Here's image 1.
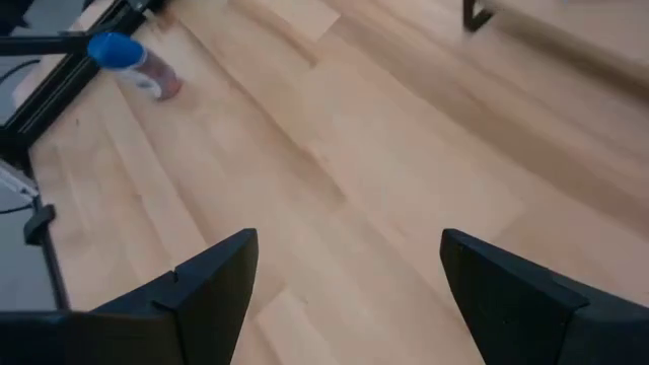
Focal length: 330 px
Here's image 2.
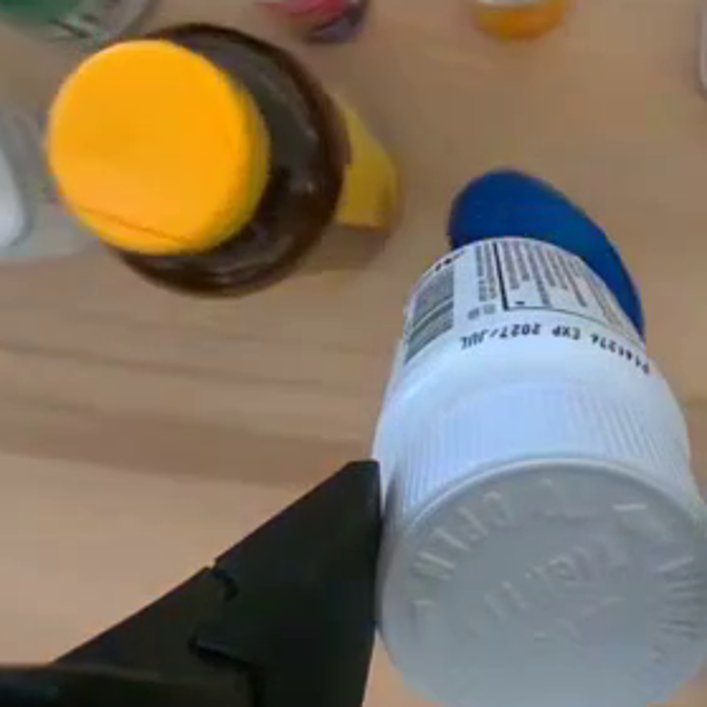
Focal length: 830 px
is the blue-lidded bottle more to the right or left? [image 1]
Left
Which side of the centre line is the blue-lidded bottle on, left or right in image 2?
Right
